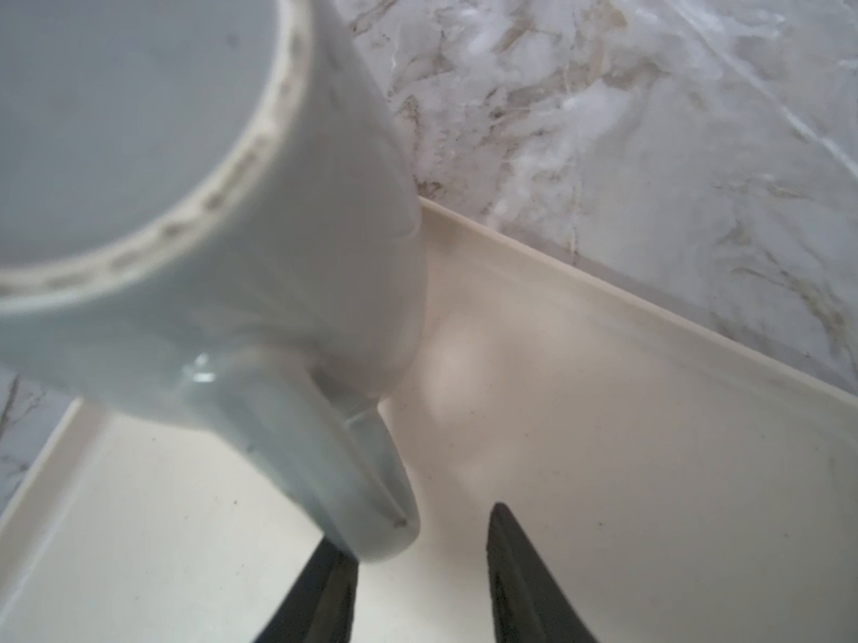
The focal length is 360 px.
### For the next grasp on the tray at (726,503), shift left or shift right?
right

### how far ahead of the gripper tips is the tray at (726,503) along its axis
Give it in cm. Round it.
2 cm

